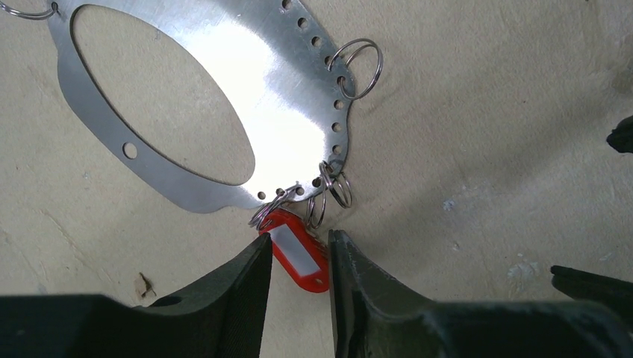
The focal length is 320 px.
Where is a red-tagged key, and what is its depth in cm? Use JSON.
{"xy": [299, 251], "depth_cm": 15.3}
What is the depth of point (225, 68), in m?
0.14
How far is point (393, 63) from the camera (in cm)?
13.1
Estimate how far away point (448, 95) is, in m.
0.13
